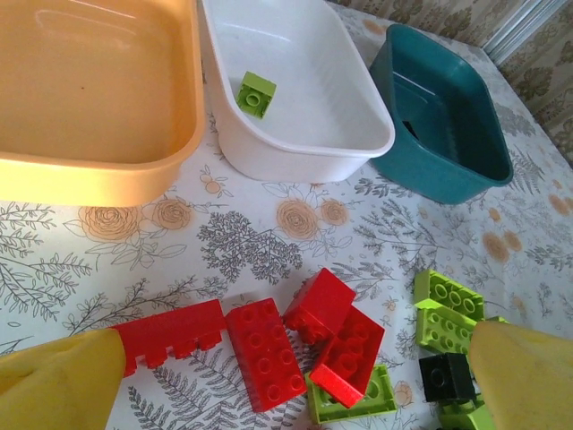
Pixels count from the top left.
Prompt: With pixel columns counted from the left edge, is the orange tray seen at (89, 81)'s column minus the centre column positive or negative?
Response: Negative

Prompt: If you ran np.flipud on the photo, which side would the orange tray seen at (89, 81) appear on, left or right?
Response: Left

